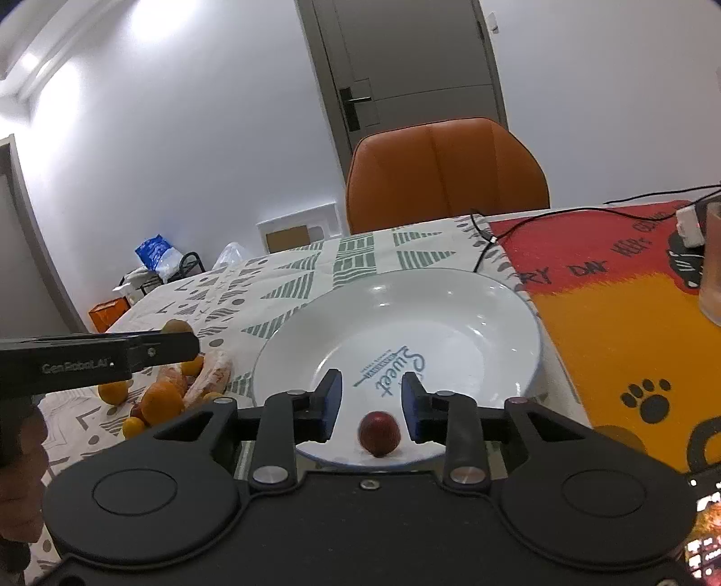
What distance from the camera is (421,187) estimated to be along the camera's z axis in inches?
29.73

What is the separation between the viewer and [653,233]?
0.349 metres

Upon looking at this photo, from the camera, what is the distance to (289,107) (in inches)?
58.31

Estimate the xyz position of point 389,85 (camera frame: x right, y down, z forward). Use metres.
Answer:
(0.096, -1.039, 1.415)

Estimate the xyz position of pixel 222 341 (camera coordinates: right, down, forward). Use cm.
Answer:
(-16.8, 5.0, 35.5)

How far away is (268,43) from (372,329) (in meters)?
1.745

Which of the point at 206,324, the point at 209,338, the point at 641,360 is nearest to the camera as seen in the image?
the point at 641,360

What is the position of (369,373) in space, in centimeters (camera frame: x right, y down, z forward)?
(0.0, 5.9, 25.9)

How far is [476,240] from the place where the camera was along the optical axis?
0.427m

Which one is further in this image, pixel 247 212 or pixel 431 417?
pixel 247 212

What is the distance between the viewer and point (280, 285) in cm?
45.3

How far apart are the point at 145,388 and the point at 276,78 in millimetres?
1650

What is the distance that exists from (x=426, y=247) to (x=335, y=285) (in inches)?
5.23

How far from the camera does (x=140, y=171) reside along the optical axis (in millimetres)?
1627

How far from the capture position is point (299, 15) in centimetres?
122.3

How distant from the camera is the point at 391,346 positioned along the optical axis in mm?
280

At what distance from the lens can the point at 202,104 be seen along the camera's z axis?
57.25 inches

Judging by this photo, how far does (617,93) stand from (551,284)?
74.4 cm

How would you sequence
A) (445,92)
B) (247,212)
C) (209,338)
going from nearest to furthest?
(209,338) → (445,92) → (247,212)

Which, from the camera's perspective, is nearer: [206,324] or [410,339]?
[410,339]

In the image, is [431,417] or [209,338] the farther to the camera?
[209,338]

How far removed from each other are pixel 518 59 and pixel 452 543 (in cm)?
158.4

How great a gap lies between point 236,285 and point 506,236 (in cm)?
40.5
